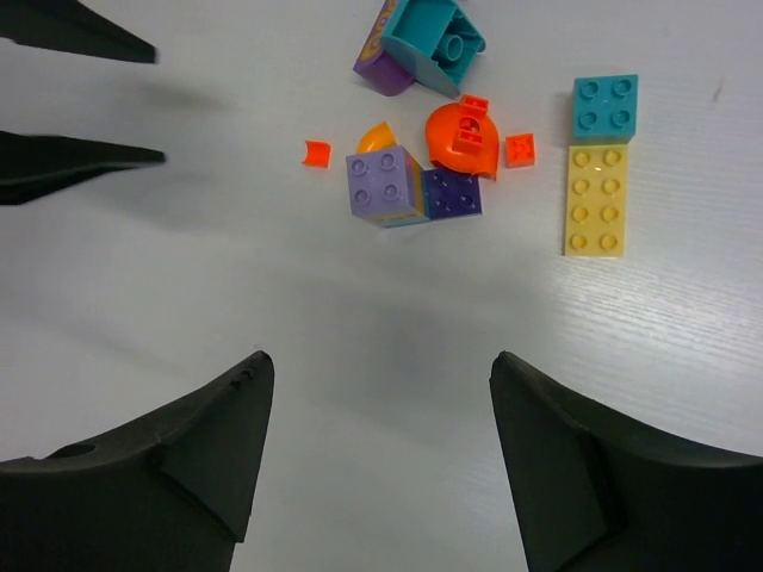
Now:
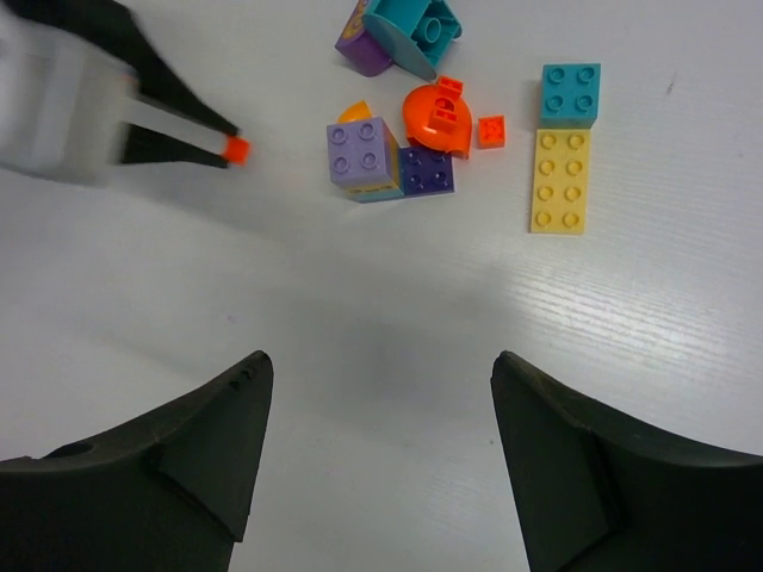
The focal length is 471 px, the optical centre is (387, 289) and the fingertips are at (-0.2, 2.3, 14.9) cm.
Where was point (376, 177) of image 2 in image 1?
[399, 208]
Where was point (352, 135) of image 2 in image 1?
[372, 166]
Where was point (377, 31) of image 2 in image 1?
[396, 52]
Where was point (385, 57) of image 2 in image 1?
[406, 76]
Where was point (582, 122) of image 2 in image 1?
[618, 137]
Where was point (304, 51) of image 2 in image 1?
[322, 73]
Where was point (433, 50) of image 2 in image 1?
[456, 68]
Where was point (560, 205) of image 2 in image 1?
[597, 227]
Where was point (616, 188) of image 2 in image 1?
[658, 206]
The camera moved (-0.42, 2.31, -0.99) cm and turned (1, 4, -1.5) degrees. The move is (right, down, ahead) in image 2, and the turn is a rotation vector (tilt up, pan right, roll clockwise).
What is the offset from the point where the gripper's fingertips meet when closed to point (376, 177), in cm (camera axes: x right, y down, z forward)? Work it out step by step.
In image 1: (399, 208)
Lens distortion: small
Without the rotation = (399, 208) rotated by (-1, -4, 1.5) degrees = (368, 216)
Parallax in y = 216 - 177 = 39 px
Pixels from centre = 216 - 289 = -73 px
Depth = (focal length · move down - pixels from centre · move ahead) / parallax = (471 · 2.31 - (-73) · (-0.99)) / 39 = (1088.01 - 72.27) / 39 = 1015.74 / 39 = 26.0 cm
Right of the camera = (x - centre x) · depth / focal length = (376 - 387) · 26.0 / 471 = -0.6 cm
Down from the camera = (y - centre y) · depth / focal length = (177 - 289) · 26.0 / 471 = -6.2 cm
Offset = (right, down, depth) - fingertips = (-0.6, -6.2, 26.0) - (-0.2, 2.3, 14.9) = (-0.4, -8.5, 11.1) cm
Is that point where the fingertips would close? no
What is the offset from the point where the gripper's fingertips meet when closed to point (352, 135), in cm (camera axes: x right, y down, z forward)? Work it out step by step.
In image 1: (372, 166)
Lens distortion: small
Without the rotation = (372, 166) rotated by (-1, -4, 1.5) degrees = (342, 173)
Parallax in y = 173 - 135 = 38 px
Pixels from centre = 173 - 289 = -116 px
Depth = (focal length · move down - pixels from centre · move ahead) / parallax = (471 · 2.31 - (-116) · (-0.99)) / 38 = (1088.01 - 114.84) / 38 = 973.17 / 38 = 25.6 cm
Right of the camera = (x - centre x) · depth / focal length = (352 - 387) · 25.6 / 471 = -1.9 cm
Down from the camera = (y - centre y) · depth / focal length = (135 - 289) · 25.6 / 471 = -8.4 cm
Offset = (right, down, depth) - fingertips = (-1.9, -8.4, 25.6) - (-0.2, 2.3, 14.9) = (-1.7, -10.7, 10.7) cm
Is that point where the fingertips would close? no
